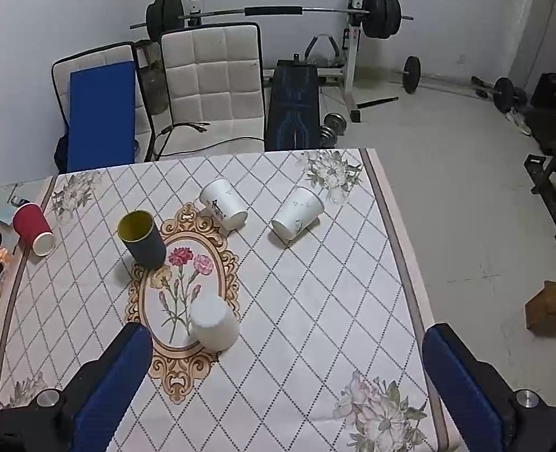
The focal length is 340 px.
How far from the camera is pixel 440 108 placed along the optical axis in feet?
7.590

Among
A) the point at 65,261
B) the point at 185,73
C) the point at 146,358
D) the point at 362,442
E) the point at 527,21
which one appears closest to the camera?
the point at 146,358

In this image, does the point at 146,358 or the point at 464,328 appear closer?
the point at 146,358

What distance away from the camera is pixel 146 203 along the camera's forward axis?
0.749 m

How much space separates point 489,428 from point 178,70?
146.5 centimetres

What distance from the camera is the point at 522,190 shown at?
70.40 inches

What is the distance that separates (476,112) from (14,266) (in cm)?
299.0

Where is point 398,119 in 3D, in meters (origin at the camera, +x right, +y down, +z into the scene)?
(0.842, -0.750, 2.192)

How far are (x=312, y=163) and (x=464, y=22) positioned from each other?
236.8 centimetres

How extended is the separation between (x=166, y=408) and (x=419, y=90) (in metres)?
2.783

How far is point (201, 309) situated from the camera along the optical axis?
49.5 centimetres

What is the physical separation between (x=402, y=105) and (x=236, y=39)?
1.573 m

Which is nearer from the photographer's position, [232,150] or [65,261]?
[65,261]

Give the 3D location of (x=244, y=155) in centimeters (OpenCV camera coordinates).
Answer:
(-8.5, -17.7, 83.8)

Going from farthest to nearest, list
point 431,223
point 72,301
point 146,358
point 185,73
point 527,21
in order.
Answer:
point 527,21
point 431,223
point 185,73
point 72,301
point 146,358

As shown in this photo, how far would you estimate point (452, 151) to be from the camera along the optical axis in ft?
6.546

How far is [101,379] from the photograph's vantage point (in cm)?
8.2

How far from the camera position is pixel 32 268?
0.641 meters

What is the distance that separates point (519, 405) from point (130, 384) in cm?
11.9

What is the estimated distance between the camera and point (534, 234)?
5.160 ft

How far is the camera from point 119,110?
1.188 m

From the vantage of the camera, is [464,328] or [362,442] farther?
[464,328]

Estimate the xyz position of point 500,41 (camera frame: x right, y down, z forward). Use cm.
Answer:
(189.3, -160.0, 212.8)
